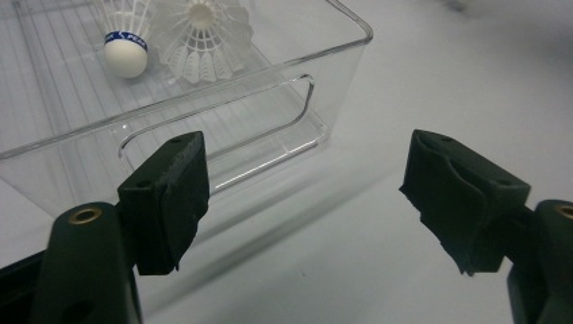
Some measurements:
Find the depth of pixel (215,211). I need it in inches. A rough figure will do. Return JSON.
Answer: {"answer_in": 6}
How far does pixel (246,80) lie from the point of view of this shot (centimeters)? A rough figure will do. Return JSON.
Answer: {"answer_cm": 11}
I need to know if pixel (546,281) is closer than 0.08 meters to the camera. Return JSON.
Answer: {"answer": true}
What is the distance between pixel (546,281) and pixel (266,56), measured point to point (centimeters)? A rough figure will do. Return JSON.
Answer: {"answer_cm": 23}
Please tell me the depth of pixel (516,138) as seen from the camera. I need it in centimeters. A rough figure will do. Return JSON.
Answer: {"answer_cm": 22}
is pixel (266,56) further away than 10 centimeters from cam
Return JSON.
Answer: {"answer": true}
